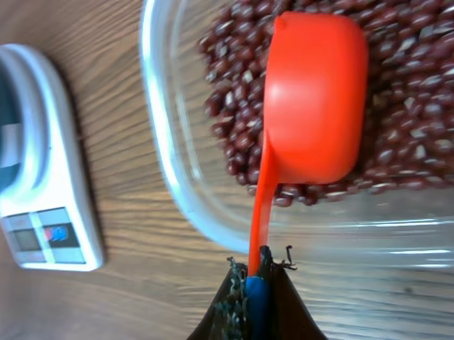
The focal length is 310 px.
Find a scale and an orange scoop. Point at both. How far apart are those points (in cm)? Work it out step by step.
Scale: at (44, 204), depth ≈ 28.3 cm
Orange scoop: at (318, 53), depth ≈ 9.9 cm
Gap in the image plane ≈ 23.3 cm
Depth gap = 28.3 - 9.9 = 18.4 cm
Total distance = sqrt(gap in the image plane^2 + depth gap^2) = sqrt(23.3^2 + 18.4^2) = 29.7 cm
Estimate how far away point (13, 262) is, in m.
0.39
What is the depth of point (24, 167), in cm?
25.9
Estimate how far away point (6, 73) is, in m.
0.25
